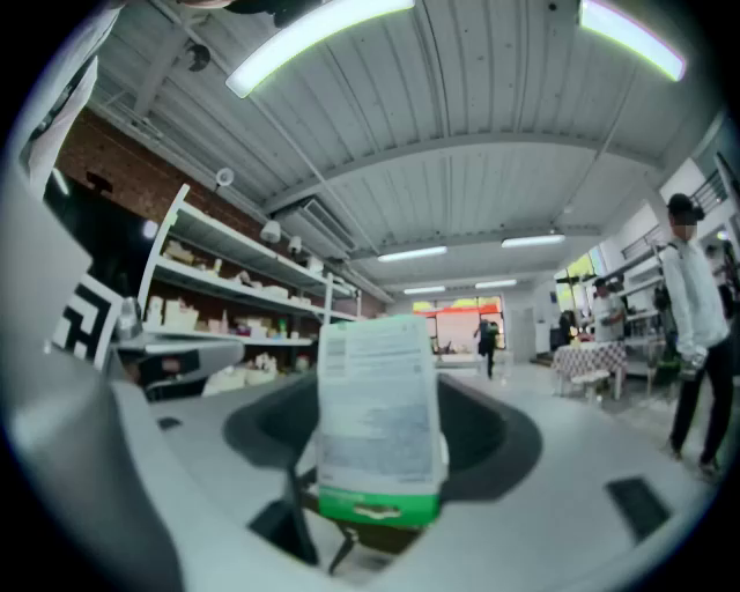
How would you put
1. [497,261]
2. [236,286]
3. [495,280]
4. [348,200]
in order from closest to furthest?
1. [236,286]
2. [348,200]
3. [497,261]
4. [495,280]

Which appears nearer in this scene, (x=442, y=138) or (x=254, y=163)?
(x=442, y=138)

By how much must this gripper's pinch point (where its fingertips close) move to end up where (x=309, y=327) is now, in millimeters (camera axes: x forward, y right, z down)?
(2855, -1148, 601)

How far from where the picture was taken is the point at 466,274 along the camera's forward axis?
15.579ft

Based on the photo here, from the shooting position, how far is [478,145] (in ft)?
3.886

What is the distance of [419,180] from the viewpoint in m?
1.946

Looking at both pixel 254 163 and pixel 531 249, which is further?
pixel 531 249

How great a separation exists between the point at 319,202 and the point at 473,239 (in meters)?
2.730

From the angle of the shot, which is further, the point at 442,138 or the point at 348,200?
the point at 348,200

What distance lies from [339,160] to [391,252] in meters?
1.826

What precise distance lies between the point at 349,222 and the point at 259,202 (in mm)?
1482

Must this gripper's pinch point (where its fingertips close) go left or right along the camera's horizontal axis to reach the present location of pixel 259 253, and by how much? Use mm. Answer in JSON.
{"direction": "left", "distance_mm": 1143}

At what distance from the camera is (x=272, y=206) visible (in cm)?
205.4

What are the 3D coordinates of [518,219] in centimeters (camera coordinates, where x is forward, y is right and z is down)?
(236.3, 250.3, -125.0)

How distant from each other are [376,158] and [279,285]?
6.953ft

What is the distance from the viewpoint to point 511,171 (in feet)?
5.107

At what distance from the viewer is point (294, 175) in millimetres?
1823

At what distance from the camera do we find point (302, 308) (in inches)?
78.99

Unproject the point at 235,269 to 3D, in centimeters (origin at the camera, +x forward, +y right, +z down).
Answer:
(179.9, -170.5, -26.2)

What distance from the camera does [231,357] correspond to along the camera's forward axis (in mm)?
135

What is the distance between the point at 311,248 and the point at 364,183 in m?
1.543

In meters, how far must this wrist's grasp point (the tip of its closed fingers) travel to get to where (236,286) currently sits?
1.627

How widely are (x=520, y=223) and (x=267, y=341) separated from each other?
4152mm

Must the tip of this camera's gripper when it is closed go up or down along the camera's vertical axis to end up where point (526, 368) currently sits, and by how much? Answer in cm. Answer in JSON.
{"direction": "down", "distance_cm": 223.3}

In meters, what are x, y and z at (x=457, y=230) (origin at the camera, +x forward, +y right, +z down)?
(2.914, 1.529, -1.113)

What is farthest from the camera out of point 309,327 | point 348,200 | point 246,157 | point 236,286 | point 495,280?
point 495,280

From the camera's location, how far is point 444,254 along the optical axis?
3815 mm
